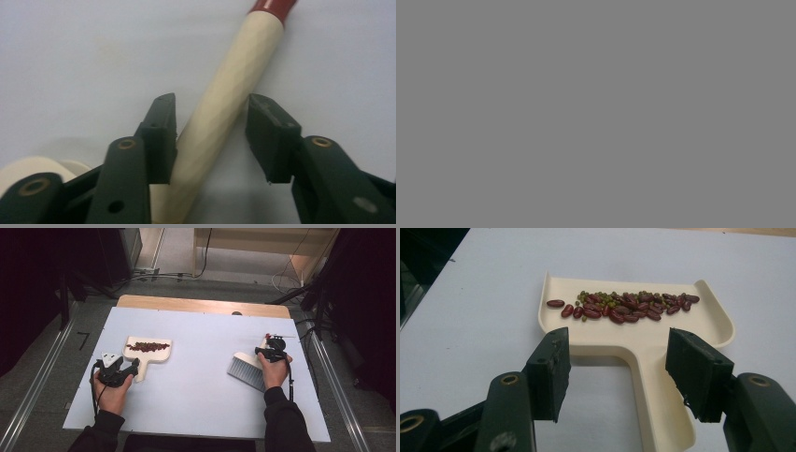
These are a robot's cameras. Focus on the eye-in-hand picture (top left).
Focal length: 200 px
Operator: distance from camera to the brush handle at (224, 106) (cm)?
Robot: 9 cm
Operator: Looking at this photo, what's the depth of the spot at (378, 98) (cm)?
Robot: 11 cm
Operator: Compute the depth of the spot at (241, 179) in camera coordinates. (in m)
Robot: 0.10 m
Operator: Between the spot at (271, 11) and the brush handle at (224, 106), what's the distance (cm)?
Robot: 6 cm
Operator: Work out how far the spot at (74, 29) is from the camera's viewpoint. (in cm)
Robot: 15 cm
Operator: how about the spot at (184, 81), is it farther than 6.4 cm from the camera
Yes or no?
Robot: Yes
